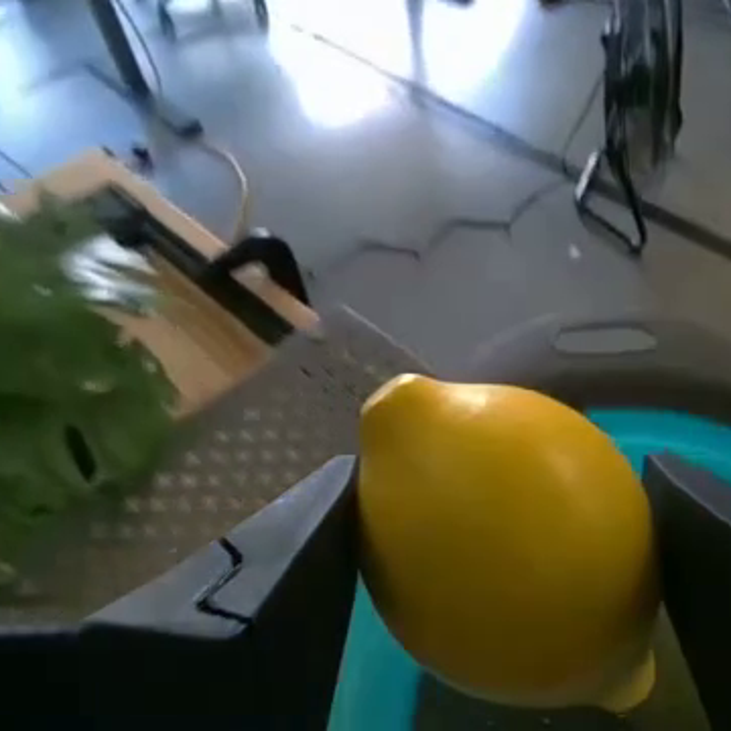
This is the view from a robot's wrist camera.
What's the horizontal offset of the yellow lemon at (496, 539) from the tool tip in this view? left by 0.2 in
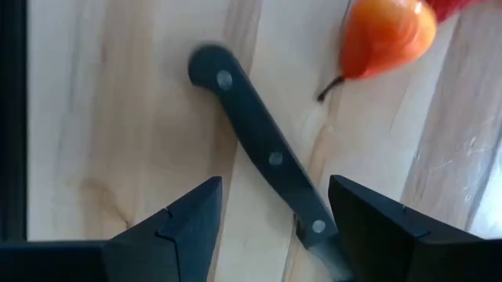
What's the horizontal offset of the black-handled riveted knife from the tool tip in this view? left by 0.3 in
